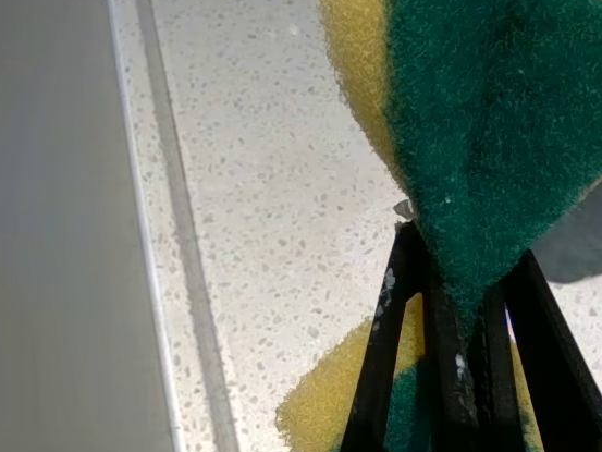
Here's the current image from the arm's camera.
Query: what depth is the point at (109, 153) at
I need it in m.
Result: 0.31 m
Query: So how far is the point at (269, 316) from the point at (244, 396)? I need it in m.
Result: 0.04 m
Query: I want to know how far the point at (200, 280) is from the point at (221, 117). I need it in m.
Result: 0.10 m
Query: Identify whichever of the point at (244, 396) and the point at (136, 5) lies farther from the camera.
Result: the point at (136, 5)
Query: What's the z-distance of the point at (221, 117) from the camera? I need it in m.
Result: 0.40 m
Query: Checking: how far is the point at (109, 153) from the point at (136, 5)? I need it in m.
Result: 0.13 m
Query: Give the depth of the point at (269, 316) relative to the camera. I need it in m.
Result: 0.34 m
